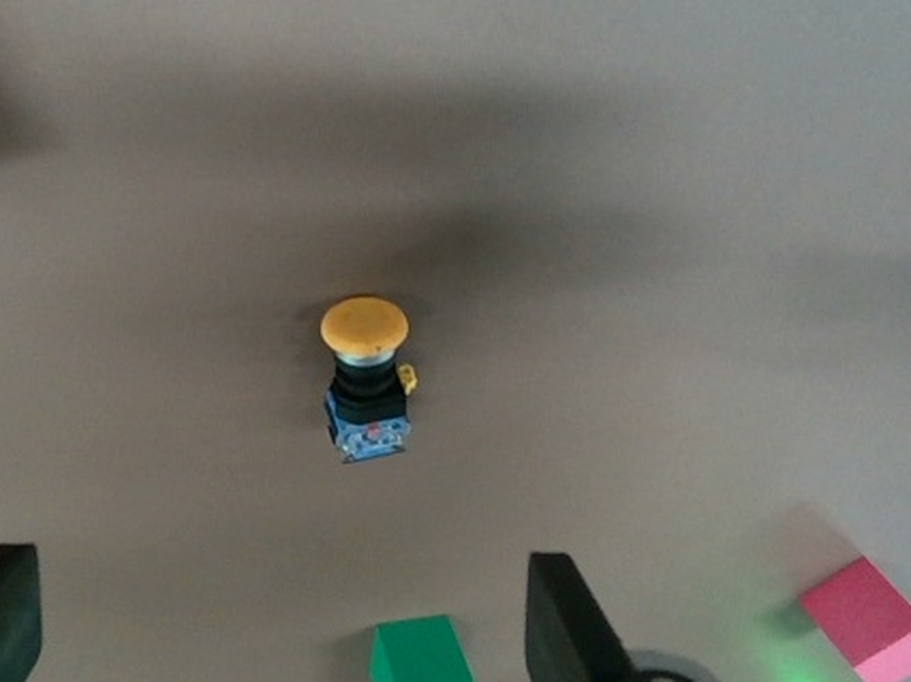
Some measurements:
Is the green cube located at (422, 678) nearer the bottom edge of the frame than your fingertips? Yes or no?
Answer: Yes.
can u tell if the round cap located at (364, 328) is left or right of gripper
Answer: Right.
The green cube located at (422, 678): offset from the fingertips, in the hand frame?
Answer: Right by 61 mm, down by 204 mm and forward by 314 mm.
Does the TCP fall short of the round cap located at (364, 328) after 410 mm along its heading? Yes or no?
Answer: No.
